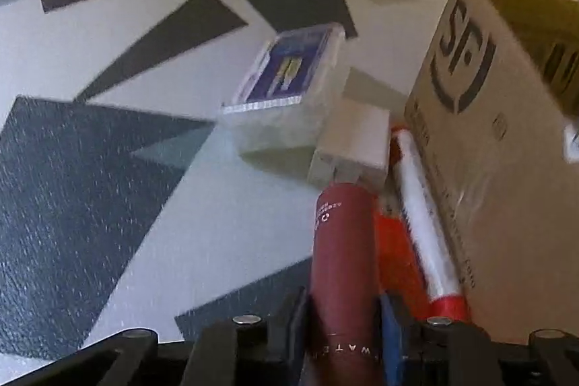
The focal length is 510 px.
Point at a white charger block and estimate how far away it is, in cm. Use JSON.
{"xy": [352, 147], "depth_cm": 23.2}
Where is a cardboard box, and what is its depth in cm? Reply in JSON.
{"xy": [543, 250], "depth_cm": 16.2}
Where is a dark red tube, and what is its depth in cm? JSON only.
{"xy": [345, 381], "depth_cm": 11.8}
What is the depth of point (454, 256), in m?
0.216
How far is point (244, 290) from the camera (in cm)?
19.4
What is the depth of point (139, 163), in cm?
22.4
